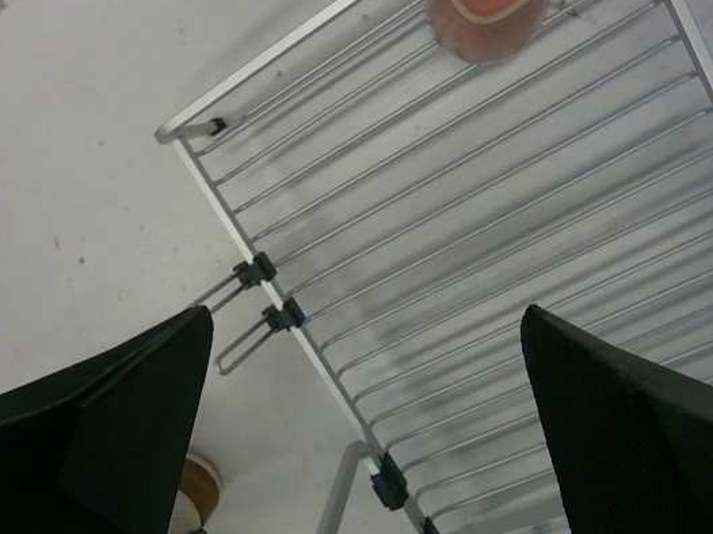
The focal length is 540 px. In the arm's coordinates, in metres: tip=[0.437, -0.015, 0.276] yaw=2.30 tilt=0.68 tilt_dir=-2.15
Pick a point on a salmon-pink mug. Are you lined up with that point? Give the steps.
Salmon-pink mug: at (487, 2)
Spot straight below the gripper: (437, 188)
Offset right in the image ≈ 0.030 m
Offset up in the image ≈ 0.103 m
Image right, in the arm's axes = (cos(yaw), sin(yaw)) = (cos(2.30), sin(2.30)) = (-0.666, 0.746)
Image up, in the arm's axes = (-sin(yaw), cos(yaw)) = (-0.746, -0.666)
Move = offset right × image right + offset up × image up = 0.030 × (-0.666, 0.746) + 0.103 × (-0.746, -0.666) = (-0.097, -0.046) m
New position = tip + move = (0.437, -0.015) + (-0.097, -0.046) = (0.340, -0.061) m
Distance to move = √((-0.097)² + (-0.046)²) = 0.107 m
Lined up (within 0.02 m)? 0.107 ≥ 0.02, so no
